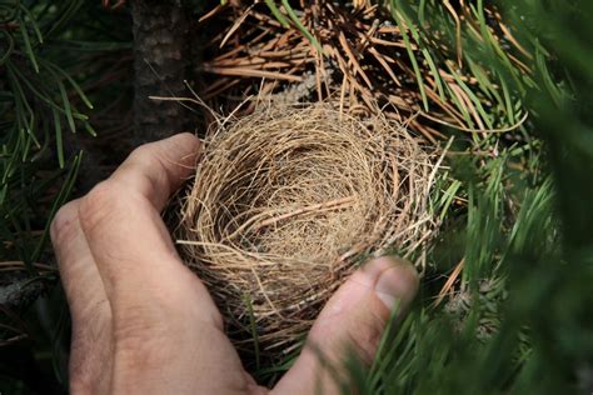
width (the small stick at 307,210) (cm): 0.2
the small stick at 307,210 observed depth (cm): 42.9
